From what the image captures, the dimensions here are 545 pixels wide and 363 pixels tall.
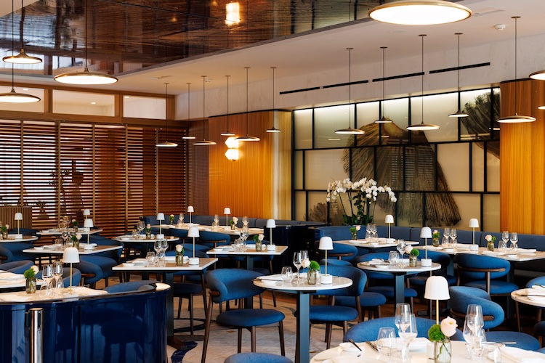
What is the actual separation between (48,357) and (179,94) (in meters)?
13.2

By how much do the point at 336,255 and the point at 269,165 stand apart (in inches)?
204

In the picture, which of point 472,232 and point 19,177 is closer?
point 472,232

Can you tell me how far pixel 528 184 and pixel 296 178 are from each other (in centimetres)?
546

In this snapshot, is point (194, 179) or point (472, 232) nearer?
point (472, 232)

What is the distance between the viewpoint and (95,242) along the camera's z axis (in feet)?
33.1

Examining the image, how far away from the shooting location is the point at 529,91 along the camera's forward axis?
983 cm

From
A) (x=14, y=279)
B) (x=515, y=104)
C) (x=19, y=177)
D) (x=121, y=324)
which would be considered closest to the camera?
(x=121, y=324)

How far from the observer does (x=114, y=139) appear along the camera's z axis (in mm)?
16047

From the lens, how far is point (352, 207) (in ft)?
43.0

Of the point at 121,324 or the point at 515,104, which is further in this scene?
the point at 515,104

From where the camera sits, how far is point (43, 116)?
14.9 metres

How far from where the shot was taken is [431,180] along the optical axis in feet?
38.7

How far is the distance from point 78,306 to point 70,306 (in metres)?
0.05

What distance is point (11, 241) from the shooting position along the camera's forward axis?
399 inches

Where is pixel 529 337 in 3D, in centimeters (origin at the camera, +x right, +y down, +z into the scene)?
(186, 113, 498)

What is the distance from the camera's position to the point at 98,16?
916 centimetres

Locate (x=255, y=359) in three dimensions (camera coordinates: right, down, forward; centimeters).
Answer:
(-8, 87, 335)

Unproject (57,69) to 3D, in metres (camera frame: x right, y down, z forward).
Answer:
(-4.28, -2.23, 13.63)

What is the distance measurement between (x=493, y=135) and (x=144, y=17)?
18.5 ft

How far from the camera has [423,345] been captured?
354cm

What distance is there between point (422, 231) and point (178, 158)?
32.4 feet

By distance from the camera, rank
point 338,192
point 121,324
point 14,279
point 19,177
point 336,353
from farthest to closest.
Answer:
point 19,177
point 338,192
point 14,279
point 121,324
point 336,353
